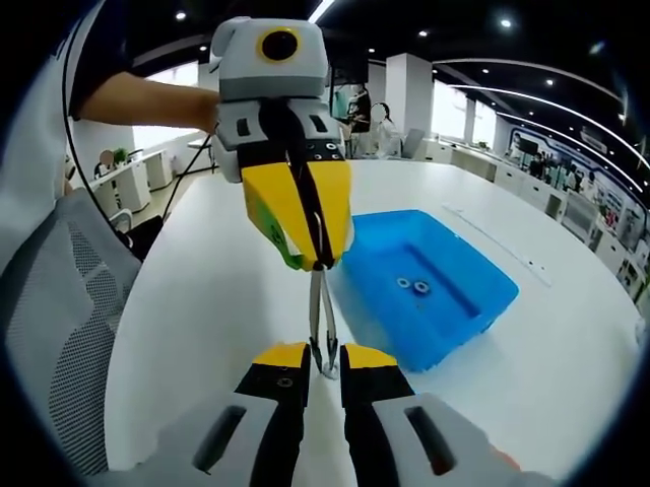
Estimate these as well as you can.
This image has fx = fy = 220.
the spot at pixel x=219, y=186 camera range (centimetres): 49.5
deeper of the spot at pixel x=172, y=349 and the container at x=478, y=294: container at x=478, y=294
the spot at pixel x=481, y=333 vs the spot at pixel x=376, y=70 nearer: spot at pixel x=481, y=333
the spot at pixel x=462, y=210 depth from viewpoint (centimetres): 41.0
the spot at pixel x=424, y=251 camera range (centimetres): 25.6
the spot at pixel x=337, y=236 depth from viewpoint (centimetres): 8.2
